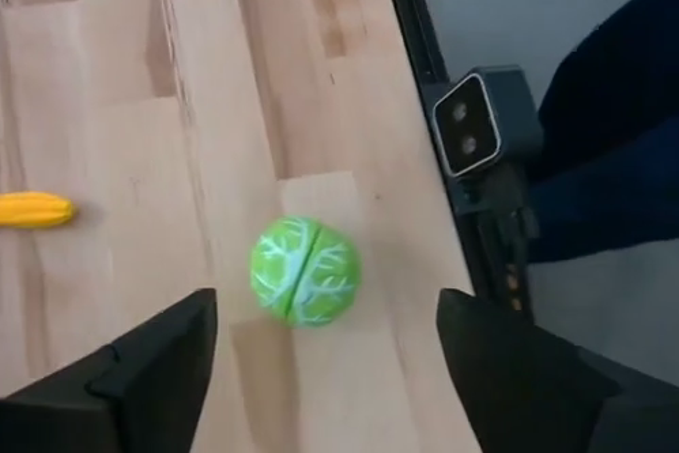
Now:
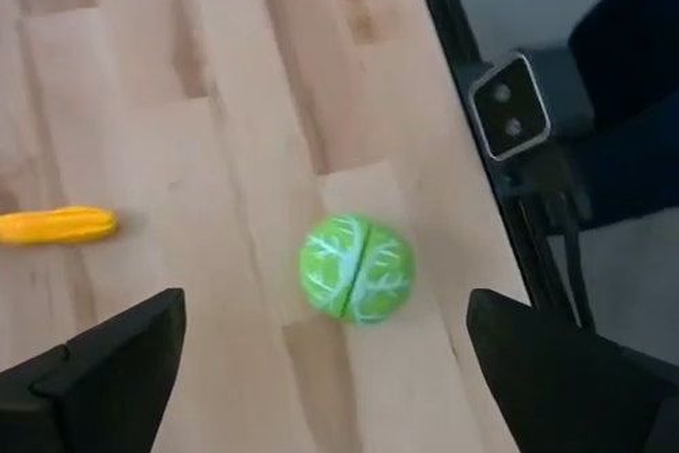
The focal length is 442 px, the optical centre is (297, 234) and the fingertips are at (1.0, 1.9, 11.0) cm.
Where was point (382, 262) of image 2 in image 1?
[326, 265]
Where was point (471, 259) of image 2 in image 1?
[424, 270]
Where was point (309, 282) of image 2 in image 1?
[256, 281]
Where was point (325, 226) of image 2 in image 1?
[276, 227]
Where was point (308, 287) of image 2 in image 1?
[255, 287]
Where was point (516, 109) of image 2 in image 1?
[471, 128]
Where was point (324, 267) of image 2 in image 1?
[270, 267]
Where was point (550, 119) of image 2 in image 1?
[501, 139]
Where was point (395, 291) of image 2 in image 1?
[338, 295]
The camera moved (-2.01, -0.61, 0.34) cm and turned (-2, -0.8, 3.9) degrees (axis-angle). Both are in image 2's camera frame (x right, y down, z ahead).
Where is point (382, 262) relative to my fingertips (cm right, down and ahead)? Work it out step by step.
Same point in image 1: (326, 265)
Lens distortion: small
Without the rotation = (326, 265) rotated by (2, 0.8, -3.9) degrees = (334, 247)
Parallax in x = 334 - 382 = -48 px
Pixels from centre = 334 - 297 = 37 px
Depth = (focal length · move right - pixels from centre · move ahead) / parallax = (442 · (-2.01) - 37 · 0.34) / (-48) = (-888.42 - 12.58) / (-48) = -901 / (-48) = 18.8 cm
Right of the camera = (x - centre x) · depth / focal length = (382 - 297) · 18.8 / 442 = 3.6 cm
Down from the camera = (y - centre y) · depth / focal length = (262 - 234) · 18.8 / 442 = 1.2 cm
From the fingertips = (right, down, depth) - fingertips = (3.6, 1.2, 18.8) - (1.0, 1.9, 11.0) = (2.6, -0.7, 7.8) cm
Between the fingers? no
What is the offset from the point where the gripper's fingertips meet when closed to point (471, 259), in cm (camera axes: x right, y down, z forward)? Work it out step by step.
Same point in image 1: (424, 270)
Lens distortion: small
Without the rotation = (424, 270) rotated by (2, 0.8, -3.9) degrees = (432, 246)
Parallax in x = 432 - 471 = -39 px
Pixels from centre = 432 - 297 = 135 px
Depth = (focal length · move right - pixels from centre · move ahead) / parallax = (442 · (-2.01) - 135 · 0.34) / (-39) = (-888.42 - 45.9) / (-39) = -934.32 / (-39) = 24.0 cm
Right of the camera = (x - centre x) · depth / focal length = (471 - 297) · 24.0 / 442 = 9.4 cm
Down from the camera = (y - centre y) · depth / focal length = (259 - 234) · 24.0 / 442 = 1.4 cm
From the fingertips = (right, down, depth) - fingertips = (9.4, 1.4, 24.0) - (1.0, 1.9, 11.0) = (8.4, -0.5, 13.0) cm
Between the fingers? no
